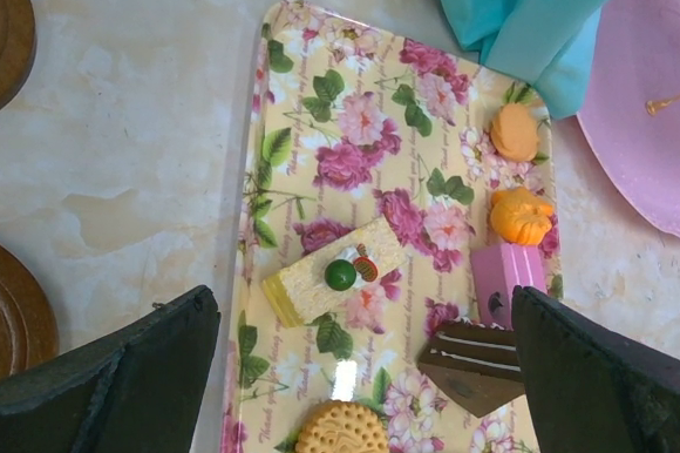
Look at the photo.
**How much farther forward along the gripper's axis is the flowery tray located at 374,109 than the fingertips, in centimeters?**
I'd say 17.7 centimeters.

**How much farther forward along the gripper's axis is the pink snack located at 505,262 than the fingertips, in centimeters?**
I'd say 9.7 centimeters.

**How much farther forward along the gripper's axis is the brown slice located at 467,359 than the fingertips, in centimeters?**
I'd say 3.7 centimeters.

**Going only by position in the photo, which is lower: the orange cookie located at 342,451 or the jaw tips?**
In the photo, the orange cookie located at 342,451 appears lower than the jaw tips.

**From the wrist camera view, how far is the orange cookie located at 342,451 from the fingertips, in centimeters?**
Around 12.6 centimeters to the orange cookie located at 342,451.

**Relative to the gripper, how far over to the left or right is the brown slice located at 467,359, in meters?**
Estimate: 0.053 meters to the right.

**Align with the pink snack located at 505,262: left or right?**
Right, as far as I can tell.

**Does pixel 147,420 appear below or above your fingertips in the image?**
In the image, pixel 147,420 is below the fingertips.

